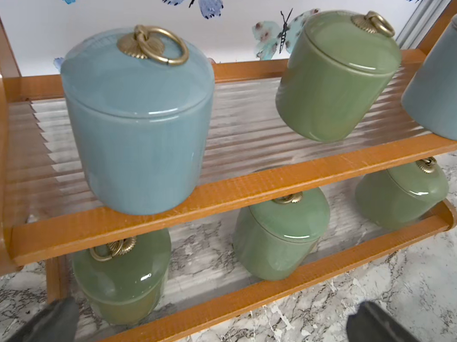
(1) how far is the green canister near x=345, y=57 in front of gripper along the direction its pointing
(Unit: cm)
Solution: 14.1 centimeters
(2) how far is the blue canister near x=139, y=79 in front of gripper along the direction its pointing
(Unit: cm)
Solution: 6.4 centimeters
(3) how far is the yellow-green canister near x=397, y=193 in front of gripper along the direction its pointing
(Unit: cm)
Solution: 20.9 centimeters
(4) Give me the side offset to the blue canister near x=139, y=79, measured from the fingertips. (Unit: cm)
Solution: 3.1 centimeters to the left
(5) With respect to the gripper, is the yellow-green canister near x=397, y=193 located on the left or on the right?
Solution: right
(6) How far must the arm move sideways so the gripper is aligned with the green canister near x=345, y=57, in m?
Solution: 0.093 meters to the right
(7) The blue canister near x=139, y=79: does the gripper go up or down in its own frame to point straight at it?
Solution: up
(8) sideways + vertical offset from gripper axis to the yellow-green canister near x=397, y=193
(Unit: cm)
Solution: 21.2 centimeters to the right, then 10.5 centimeters down
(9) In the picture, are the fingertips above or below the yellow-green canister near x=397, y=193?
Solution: below
